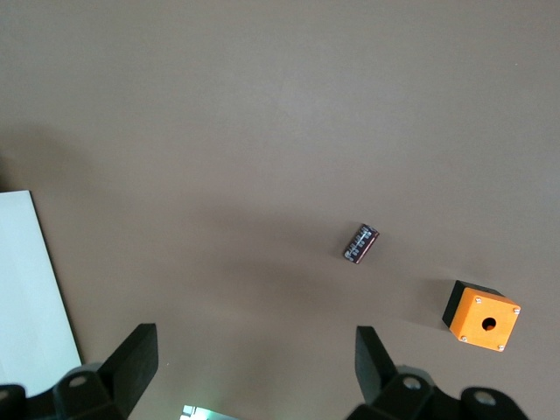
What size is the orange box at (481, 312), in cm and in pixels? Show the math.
True size ~ 9.2 cm
Opposite edges: (471, 343), (490, 288)
Apparent size = sqrt((490 - 471)**2 + (343 - 288)**2) = 58 px
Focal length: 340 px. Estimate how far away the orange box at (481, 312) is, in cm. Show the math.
Depth = focal length * true size / apparent size = 340 * 9.2 / 58 = 53.9 cm
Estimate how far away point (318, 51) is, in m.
0.513
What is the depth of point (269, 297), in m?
0.586
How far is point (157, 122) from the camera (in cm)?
54.6
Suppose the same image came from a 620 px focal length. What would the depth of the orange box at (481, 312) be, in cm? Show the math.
Depth = focal length * true size / apparent size = 620 * 9.2 / 58 = 98.3 cm
